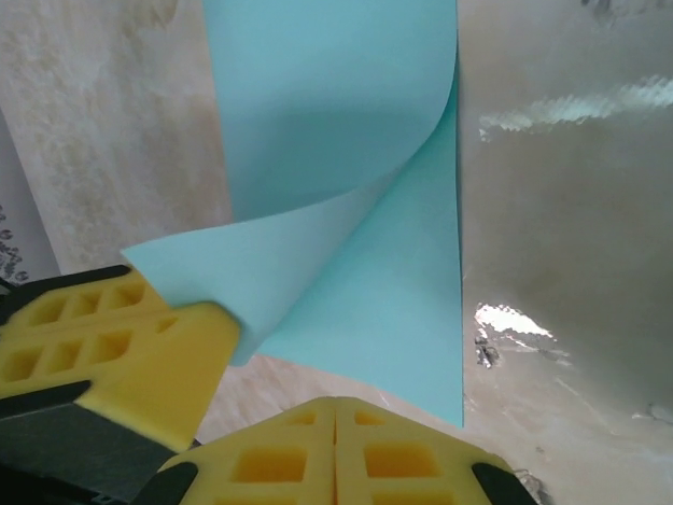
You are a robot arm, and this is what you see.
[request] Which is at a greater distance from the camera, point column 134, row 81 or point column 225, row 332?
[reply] point column 134, row 81
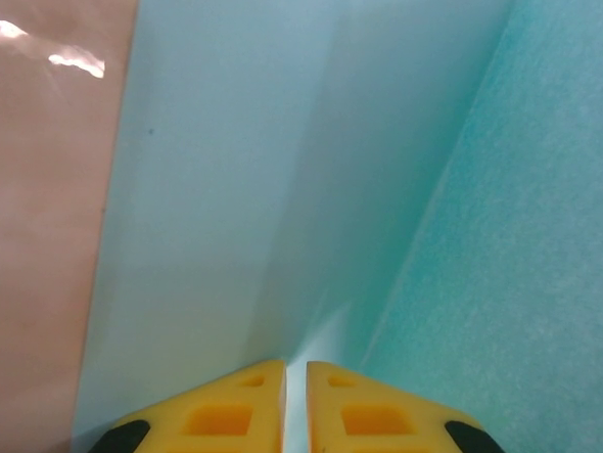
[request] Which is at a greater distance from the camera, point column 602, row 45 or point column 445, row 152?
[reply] point column 445, row 152
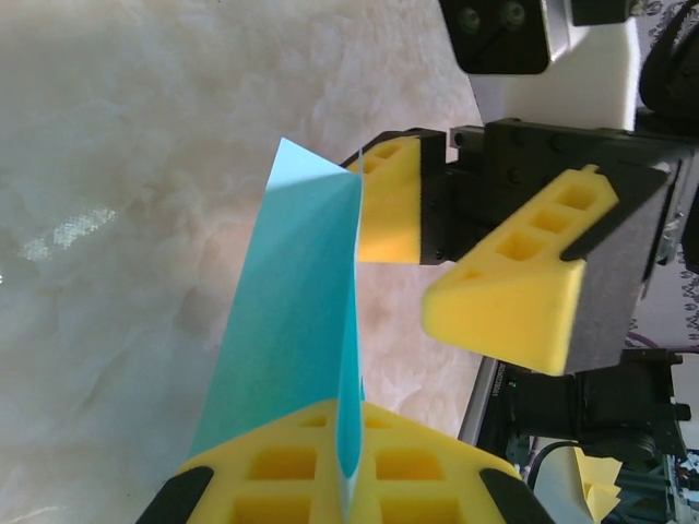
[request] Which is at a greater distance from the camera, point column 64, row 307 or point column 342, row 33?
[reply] point column 342, row 33
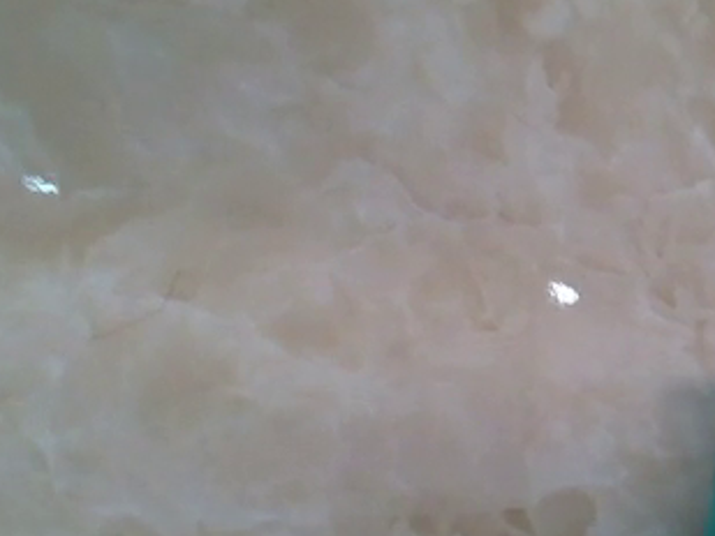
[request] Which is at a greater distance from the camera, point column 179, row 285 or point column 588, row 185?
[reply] point column 588, row 185
